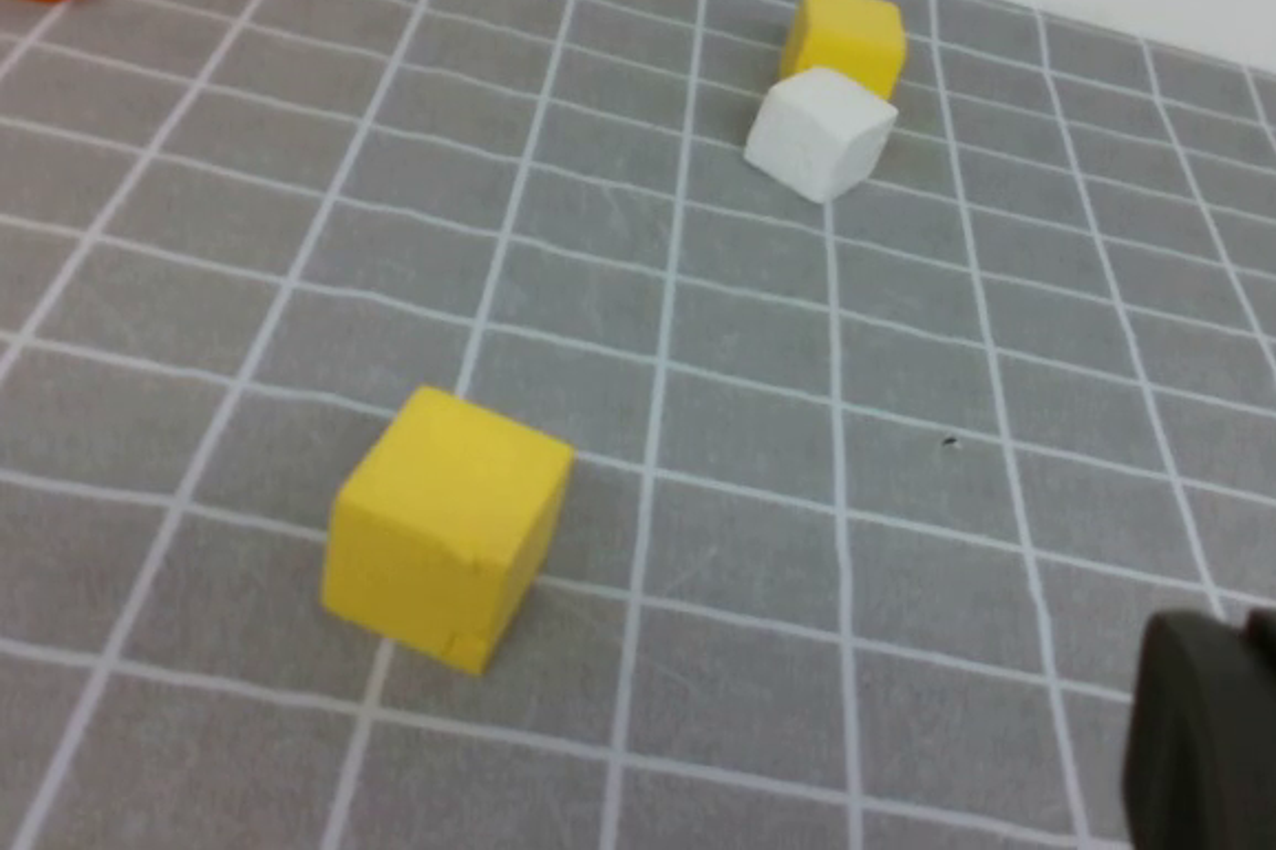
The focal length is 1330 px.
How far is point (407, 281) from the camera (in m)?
0.358
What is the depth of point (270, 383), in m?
0.318
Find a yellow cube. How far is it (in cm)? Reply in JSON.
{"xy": [444, 517], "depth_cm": 25.4}
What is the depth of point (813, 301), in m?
0.397
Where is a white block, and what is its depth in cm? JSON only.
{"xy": [822, 131], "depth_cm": 42.3}
